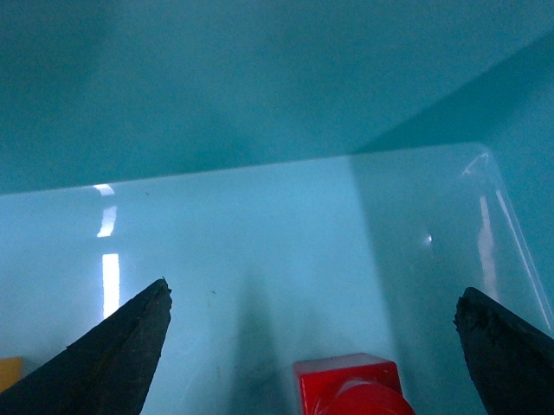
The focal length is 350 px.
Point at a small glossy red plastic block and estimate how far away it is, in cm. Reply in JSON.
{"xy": [352, 384], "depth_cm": 9.8}
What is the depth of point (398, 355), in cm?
14.2
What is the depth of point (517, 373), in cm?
7.7
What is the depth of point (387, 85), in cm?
12.6
